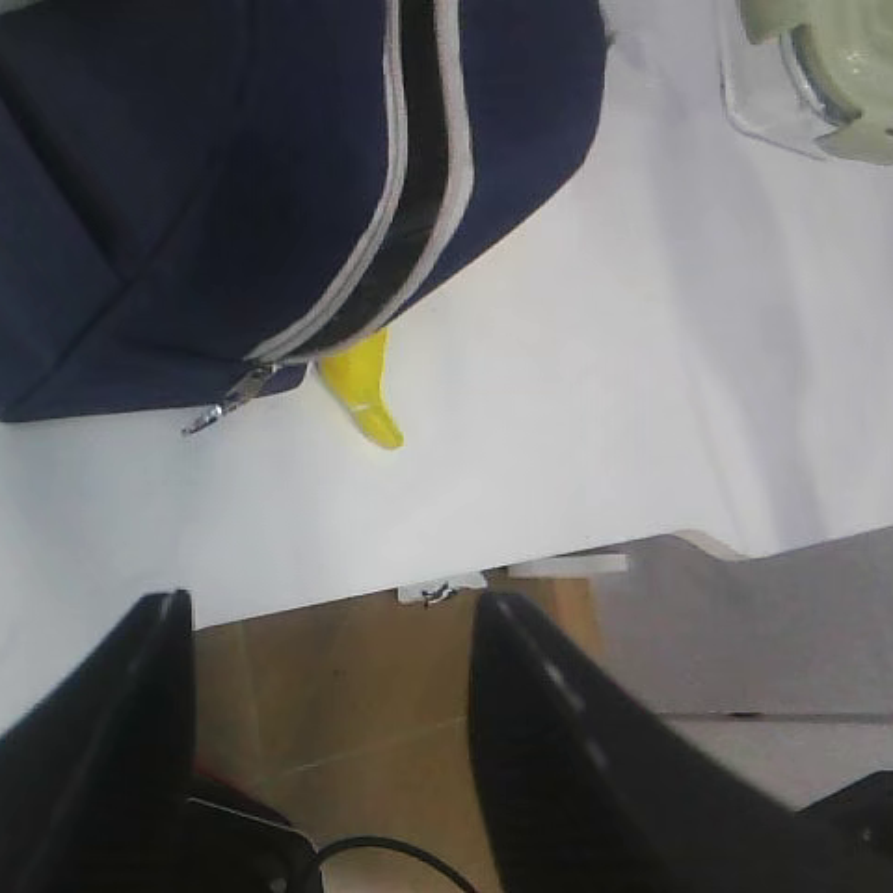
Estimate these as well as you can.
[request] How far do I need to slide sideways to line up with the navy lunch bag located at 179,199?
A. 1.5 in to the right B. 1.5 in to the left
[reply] B
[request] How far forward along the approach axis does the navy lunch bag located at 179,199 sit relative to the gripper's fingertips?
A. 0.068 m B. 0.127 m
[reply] B
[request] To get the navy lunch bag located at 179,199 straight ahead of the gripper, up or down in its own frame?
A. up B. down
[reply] A
